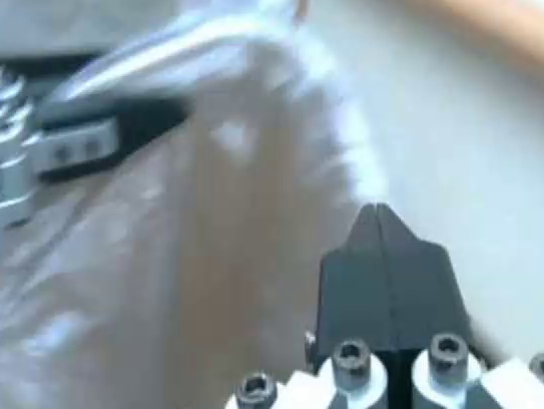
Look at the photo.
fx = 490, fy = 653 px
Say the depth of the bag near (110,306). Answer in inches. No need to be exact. Depth: 8 inches.
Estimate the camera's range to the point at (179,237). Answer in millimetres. 214 millimetres, roughly.
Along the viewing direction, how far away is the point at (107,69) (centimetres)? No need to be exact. Maybe 19 centimetres.
